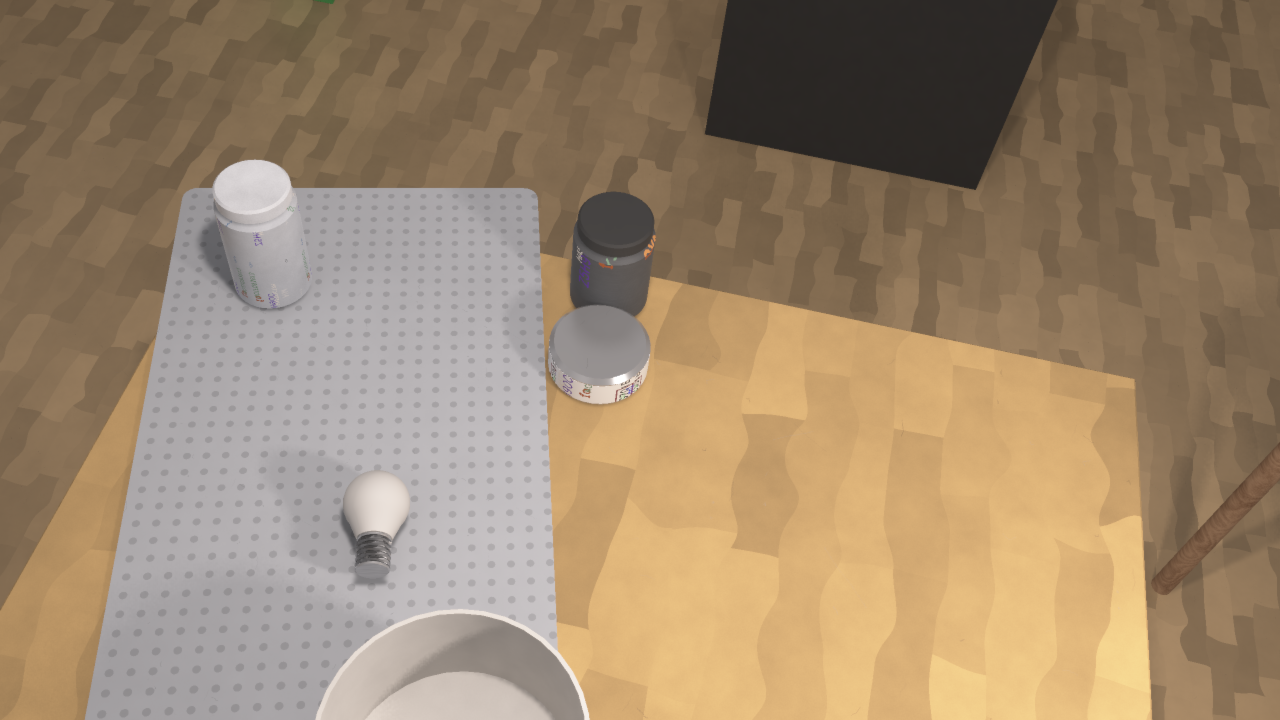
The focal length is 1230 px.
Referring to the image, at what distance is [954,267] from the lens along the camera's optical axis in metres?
2.026

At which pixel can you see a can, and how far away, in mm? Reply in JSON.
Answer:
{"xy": [598, 354], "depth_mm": 1020}

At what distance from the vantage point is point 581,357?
3.335ft

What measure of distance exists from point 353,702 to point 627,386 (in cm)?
33.9

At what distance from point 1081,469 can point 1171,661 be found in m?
0.755

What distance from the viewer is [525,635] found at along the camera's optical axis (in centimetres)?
80.8

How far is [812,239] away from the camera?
2.036m

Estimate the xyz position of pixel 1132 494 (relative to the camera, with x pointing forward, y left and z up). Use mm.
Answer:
(1025, -409, -112)

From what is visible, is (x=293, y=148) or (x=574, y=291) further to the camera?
(x=293, y=148)

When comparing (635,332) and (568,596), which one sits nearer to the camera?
(568,596)

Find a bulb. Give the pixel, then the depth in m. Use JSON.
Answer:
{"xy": [375, 518], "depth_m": 0.903}

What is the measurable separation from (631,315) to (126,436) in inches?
16.42

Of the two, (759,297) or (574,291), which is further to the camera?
(759,297)

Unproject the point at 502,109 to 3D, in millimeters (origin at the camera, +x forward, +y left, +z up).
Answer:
(2157, 240, 438)

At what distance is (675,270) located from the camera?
6.465 feet

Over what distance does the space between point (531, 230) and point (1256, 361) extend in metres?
1.363

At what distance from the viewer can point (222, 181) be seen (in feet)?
3.208

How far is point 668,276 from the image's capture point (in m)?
1.962

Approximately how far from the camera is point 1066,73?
2348 mm
